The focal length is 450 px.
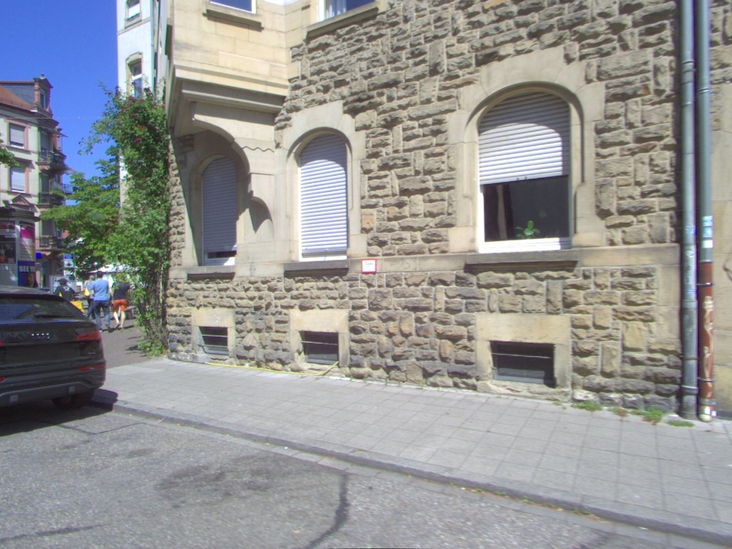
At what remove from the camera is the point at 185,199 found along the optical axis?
9.01m

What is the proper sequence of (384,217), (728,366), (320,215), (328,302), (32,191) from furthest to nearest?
(32,191) → (320,215) → (328,302) → (384,217) → (728,366)

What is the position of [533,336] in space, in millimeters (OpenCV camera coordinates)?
(2090, 736, 5548)

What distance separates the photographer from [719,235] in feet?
15.3

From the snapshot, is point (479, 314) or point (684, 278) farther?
point (479, 314)

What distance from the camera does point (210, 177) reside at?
8.98m

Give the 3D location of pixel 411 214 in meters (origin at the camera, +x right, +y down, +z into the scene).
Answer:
(0.66, -0.83, 6.47)

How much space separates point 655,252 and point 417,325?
119 inches

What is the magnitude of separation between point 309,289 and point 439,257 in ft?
7.59

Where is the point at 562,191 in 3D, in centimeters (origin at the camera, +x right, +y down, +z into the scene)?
(518, -210, 1183)

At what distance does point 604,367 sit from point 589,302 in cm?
74

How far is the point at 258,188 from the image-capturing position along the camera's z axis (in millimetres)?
7701

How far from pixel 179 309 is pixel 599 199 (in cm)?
762

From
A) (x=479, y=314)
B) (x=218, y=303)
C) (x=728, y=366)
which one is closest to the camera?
(x=728, y=366)

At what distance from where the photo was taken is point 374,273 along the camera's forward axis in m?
6.74

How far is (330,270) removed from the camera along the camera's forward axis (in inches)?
280

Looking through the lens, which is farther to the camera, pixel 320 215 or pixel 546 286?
pixel 320 215

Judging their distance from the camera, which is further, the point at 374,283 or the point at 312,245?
the point at 312,245

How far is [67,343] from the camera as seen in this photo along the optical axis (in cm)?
536

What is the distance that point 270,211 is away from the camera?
307 inches

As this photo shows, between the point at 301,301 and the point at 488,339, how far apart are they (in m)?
3.15

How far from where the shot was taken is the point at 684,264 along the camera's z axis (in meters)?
4.80

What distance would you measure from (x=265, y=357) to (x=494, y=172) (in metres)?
4.78
